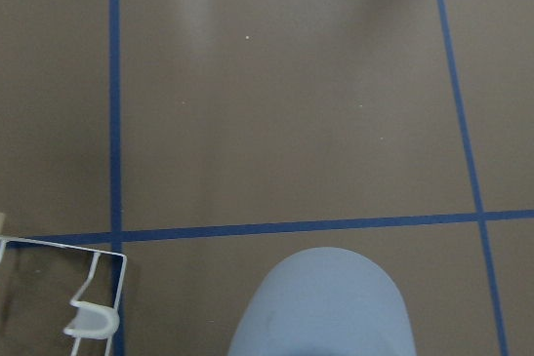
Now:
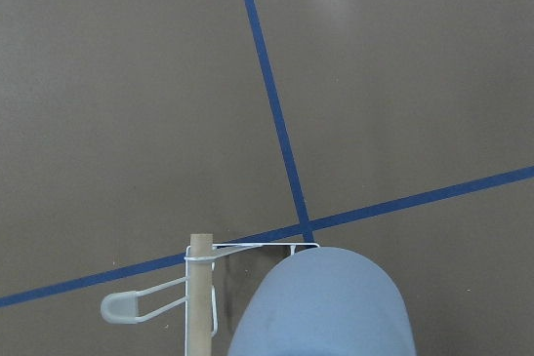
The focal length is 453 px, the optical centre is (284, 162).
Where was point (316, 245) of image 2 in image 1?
[123, 256]
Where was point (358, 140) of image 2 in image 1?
[190, 164]
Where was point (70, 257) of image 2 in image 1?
out of view
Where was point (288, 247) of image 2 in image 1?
[92, 253]
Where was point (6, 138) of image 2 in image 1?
out of view
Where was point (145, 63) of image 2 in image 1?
out of view
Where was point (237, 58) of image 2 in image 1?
[88, 53]
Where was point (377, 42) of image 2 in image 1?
[228, 79]
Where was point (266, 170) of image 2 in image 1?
[88, 171]
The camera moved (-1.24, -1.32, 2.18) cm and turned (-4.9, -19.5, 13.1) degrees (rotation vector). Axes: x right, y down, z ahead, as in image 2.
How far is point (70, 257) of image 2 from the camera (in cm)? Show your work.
Same point in image 1: out of view, so can't triangulate
Depth by eye: about 47.2 cm
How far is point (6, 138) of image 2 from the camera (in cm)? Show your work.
Same point in image 1: out of view, so can't triangulate
Depth by eye: about 50.1 cm
